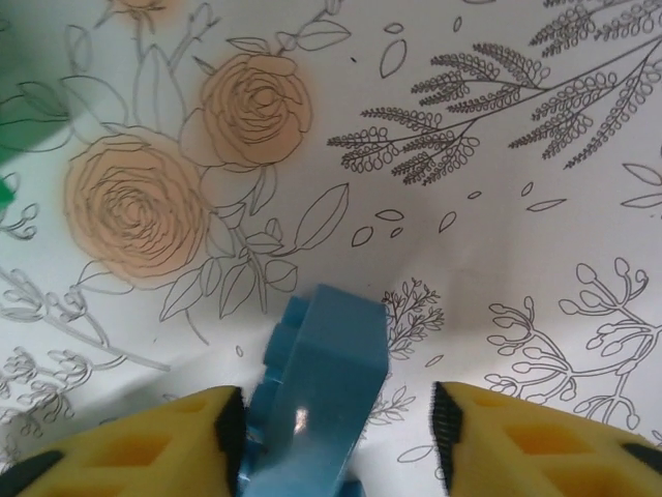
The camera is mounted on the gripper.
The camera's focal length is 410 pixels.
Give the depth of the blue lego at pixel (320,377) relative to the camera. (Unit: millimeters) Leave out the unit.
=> 79
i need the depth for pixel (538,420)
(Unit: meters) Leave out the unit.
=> 0.070
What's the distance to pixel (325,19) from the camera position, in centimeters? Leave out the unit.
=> 9.0
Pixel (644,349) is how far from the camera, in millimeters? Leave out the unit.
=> 106
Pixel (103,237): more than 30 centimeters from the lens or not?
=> nope
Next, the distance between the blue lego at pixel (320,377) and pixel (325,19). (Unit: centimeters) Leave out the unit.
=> 7.8
